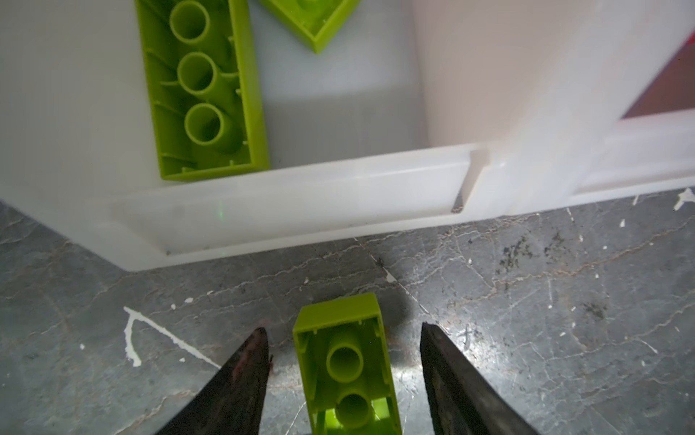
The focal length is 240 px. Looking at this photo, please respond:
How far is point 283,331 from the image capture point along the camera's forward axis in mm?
108

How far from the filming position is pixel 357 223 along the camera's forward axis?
7.4cm

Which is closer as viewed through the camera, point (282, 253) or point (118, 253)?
point (118, 253)

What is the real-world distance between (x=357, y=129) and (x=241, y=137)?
0.153ft

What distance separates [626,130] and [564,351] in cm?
9.8

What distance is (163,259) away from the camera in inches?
2.91

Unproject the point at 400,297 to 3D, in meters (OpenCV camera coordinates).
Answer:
(0.024, 0.038, 0.109)

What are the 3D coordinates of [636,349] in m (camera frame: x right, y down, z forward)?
(0.132, 0.062, 0.112)

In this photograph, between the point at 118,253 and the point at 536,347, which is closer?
the point at 118,253

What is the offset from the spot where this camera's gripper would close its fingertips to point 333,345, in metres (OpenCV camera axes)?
(-0.004, -0.005, -0.007)

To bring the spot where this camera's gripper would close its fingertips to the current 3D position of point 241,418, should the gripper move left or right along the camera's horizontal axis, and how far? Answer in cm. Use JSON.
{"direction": "left", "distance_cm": 3.3}

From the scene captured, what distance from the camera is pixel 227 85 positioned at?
0.281 feet

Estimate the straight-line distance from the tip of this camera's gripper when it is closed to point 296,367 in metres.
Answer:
0.031

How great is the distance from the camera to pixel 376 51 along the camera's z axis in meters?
0.104

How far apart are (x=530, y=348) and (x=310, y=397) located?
99mm

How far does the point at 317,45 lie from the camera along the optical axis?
0.094 metres

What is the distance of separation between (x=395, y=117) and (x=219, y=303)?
108 millimetres

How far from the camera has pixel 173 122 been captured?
8.7 centimetres

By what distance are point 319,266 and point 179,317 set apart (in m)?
0.065

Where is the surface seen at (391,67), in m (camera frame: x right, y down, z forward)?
(0.019, -0.055, 0.104)

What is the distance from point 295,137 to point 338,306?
0.068 metres

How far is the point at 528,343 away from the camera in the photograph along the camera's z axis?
0.111 metres

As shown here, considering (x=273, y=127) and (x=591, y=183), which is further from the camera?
(x=273, y=127)

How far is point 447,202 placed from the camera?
71 mm

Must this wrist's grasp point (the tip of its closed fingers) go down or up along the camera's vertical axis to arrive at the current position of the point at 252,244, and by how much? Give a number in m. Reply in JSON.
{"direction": "up", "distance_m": 0.040}
